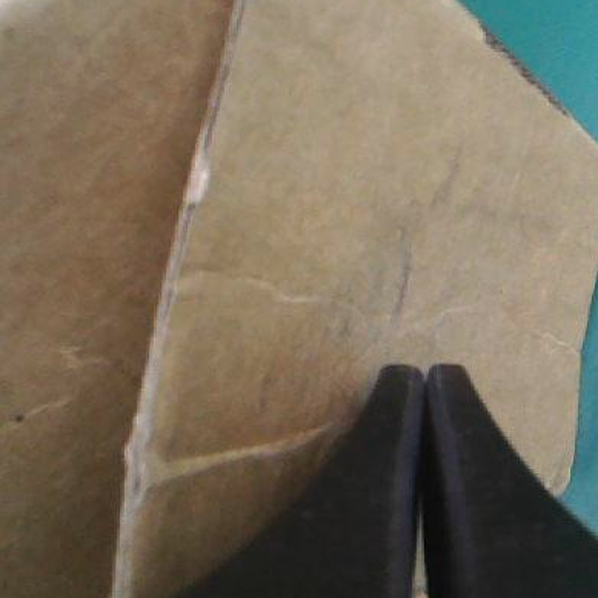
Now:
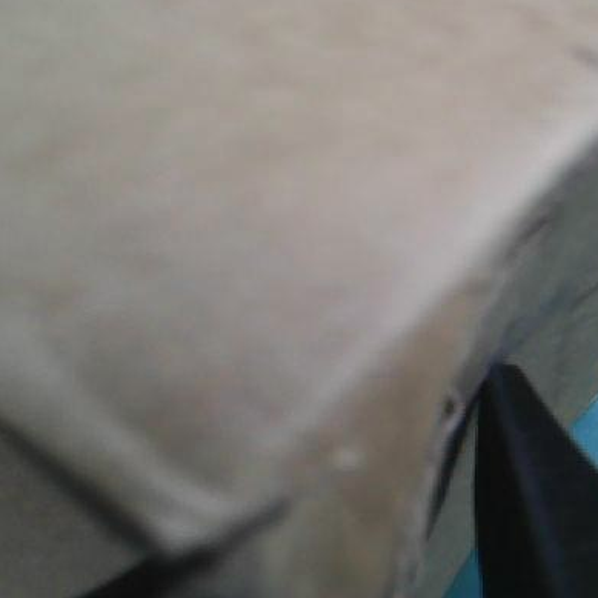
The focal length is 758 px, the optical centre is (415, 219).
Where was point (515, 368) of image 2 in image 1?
on the gripper
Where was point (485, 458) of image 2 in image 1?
on the gripper
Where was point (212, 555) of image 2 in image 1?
on the gripper
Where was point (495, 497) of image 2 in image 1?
on the gripper
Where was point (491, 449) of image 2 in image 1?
on the gripper
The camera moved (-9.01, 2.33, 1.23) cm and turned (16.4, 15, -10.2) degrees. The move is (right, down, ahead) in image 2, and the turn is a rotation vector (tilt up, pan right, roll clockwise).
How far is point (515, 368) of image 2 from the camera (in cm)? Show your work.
In image 1: it moves with the camera, so can't triangulate
Estimated depth ≈ 11.8 cm
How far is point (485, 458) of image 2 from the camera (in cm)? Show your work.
In image 1: it moves with the camera, so can't triangulate
Estimated depth ≈ 10.6 cm
